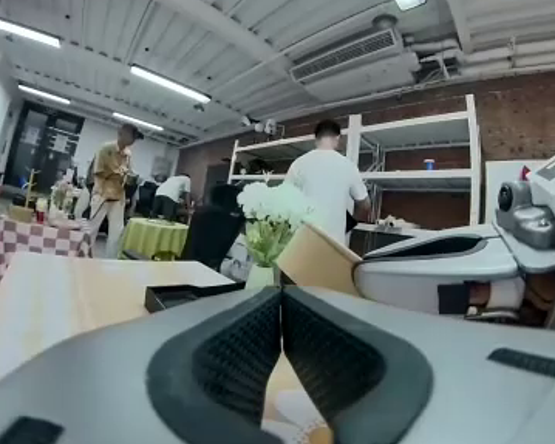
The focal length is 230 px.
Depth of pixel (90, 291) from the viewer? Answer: 43.5 cm
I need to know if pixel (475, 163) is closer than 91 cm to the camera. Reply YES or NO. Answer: NO
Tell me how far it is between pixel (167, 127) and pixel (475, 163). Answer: 527.4 cm
